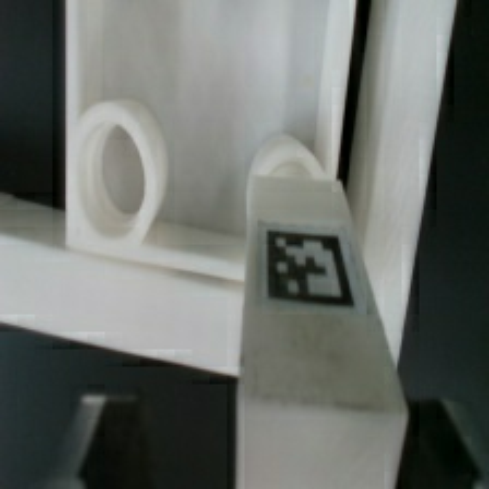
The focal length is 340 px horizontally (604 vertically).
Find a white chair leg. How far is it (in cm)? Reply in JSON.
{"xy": [317, 328], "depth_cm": 7.4}
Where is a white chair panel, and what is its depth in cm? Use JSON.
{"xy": [186, 208], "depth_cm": 16.1}
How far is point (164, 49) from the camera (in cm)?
15.1
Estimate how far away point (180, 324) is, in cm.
13.8
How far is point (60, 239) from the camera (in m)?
0.14
